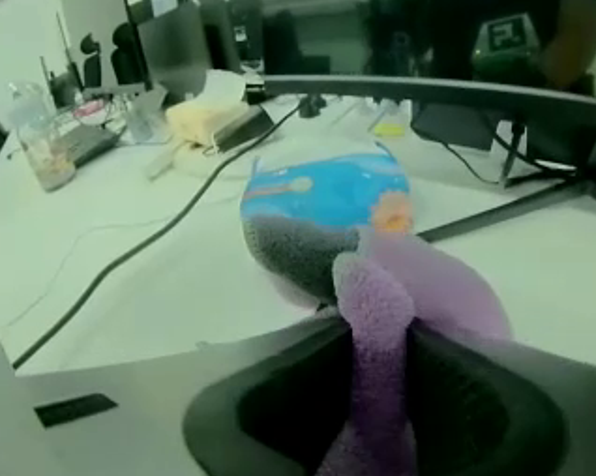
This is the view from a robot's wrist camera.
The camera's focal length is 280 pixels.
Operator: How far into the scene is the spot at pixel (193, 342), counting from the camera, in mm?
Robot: It's about 213mm away.
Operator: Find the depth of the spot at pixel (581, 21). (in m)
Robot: 0.078m, roughly.
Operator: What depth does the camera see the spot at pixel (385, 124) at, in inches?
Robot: Somewhere near 15.6in.
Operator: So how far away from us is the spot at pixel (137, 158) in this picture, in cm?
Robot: It's about 54.0cm away.
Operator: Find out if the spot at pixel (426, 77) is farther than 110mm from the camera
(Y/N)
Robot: Y
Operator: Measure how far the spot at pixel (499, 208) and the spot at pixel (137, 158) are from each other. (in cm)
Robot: The distance is about 60.5cm.
